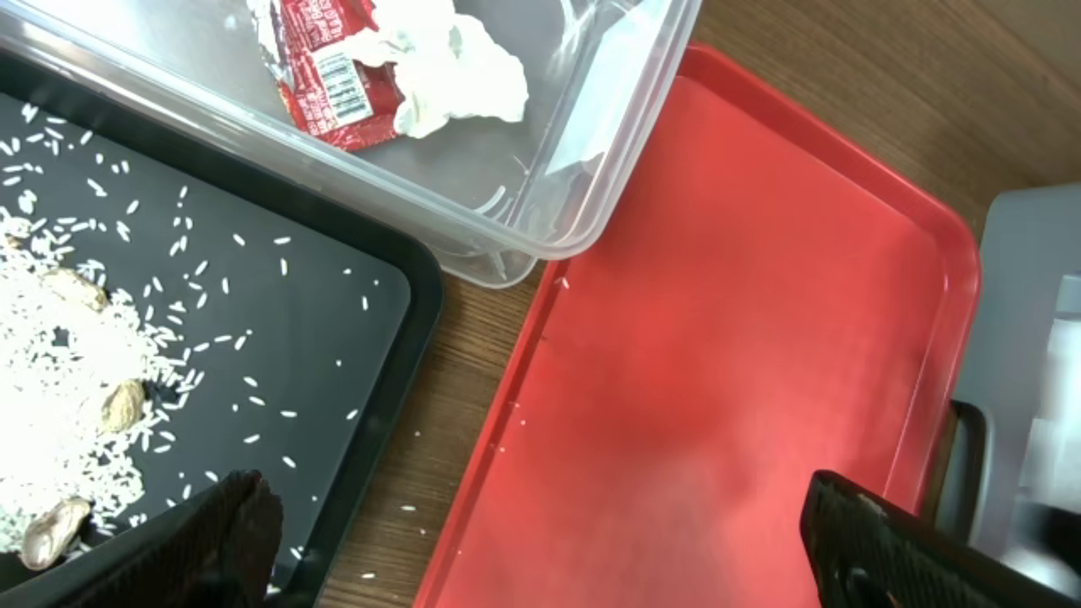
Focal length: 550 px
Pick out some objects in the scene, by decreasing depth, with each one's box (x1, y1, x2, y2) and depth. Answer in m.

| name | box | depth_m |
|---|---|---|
| red tray | [416, 46, 978, 608] | 0.336 |
| clear plastic container | [0, 0, 701, 287] | 0.276 |
| black tray | [0, 49, 444, 606] | 0.256 |
| red snack wrapper | [277, 0, 400, 150] | 0.245 |
| crumpled white tissue | [338, 0, 529, 138] | 0.240 |

